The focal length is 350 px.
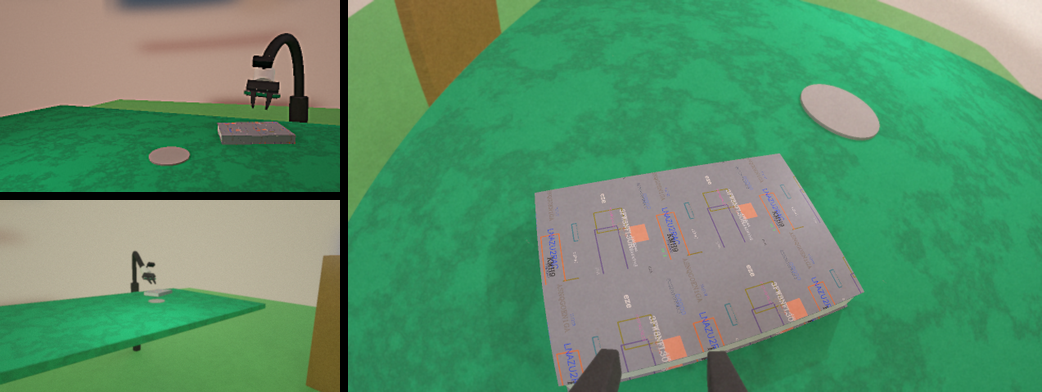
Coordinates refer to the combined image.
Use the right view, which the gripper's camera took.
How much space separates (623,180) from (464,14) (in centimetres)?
133.3

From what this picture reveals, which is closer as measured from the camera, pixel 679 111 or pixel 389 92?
pixel 679 111

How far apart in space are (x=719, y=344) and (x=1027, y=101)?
1.083 meters

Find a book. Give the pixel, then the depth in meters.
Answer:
(683, 264), 0.205 meters

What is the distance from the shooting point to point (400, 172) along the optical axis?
0.807 feet

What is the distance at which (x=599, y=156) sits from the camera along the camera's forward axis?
0.940 ft

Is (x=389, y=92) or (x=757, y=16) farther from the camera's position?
(x=389, y=92)

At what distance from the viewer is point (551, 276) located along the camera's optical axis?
0.188 metres

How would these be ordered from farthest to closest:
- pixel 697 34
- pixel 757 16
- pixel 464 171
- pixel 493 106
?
pixel 757 16 → pixel 697 34 → pixel 493 106 → pixel 464 171

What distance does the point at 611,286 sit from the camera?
190mm

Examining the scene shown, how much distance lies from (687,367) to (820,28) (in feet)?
1.968

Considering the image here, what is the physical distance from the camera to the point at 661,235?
217 mm

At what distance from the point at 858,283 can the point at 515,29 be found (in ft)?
1.745

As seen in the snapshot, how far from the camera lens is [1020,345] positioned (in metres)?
0.206

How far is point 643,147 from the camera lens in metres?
0.300

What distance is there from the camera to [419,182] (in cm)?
24.3

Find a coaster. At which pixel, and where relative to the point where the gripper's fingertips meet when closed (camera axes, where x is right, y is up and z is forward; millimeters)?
(840, 111), offset (179, 161, 250)

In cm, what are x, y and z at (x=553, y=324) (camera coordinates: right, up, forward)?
(-7.6, -6.9, 17.0)

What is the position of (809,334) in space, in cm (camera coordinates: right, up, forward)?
(7.5, -9.0, 21.0)
